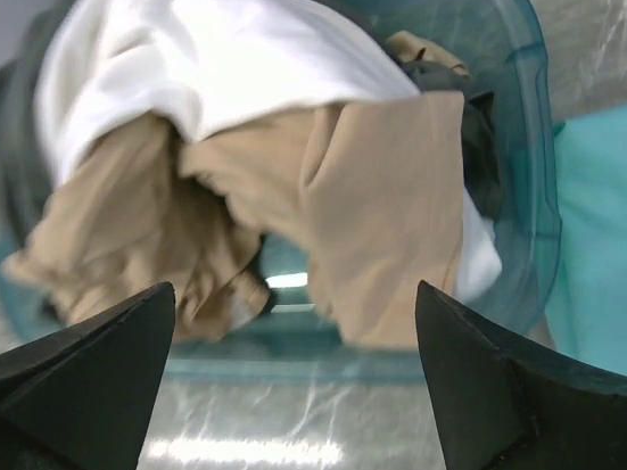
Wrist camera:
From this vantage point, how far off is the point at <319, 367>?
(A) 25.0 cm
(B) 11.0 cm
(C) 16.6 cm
A
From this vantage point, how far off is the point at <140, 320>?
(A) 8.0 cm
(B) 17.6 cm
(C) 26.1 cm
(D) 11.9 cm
D
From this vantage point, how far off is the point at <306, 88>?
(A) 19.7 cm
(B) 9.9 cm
A
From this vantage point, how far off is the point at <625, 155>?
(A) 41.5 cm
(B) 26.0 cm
B
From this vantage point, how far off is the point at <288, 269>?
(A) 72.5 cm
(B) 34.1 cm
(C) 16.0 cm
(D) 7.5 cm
B
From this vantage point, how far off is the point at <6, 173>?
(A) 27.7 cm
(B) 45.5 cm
A
